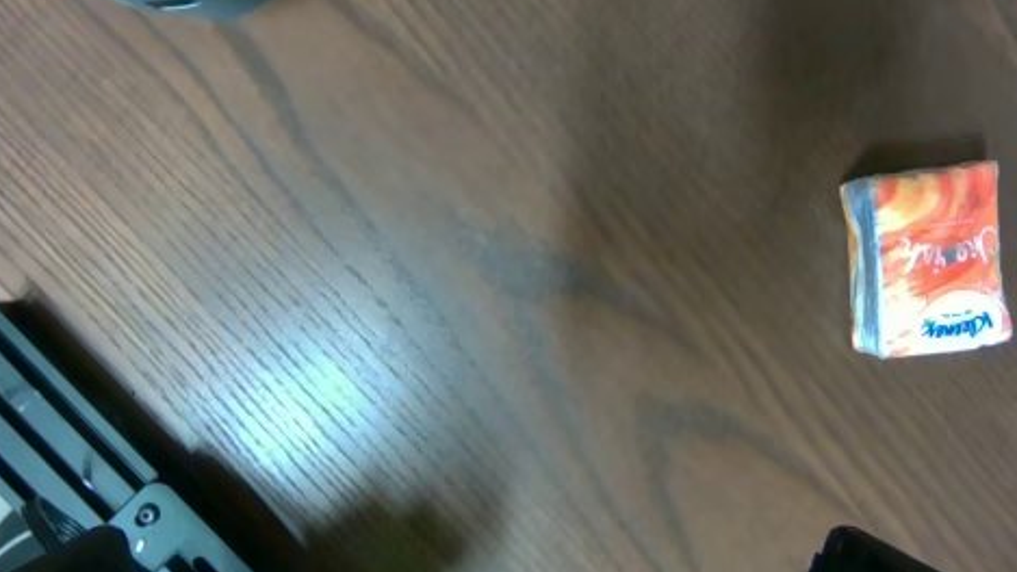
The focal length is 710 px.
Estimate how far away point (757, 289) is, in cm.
30.6
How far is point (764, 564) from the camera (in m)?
0.32
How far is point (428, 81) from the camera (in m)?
0.31
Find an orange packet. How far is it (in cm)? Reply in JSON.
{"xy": [922, 213], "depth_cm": 26.9}
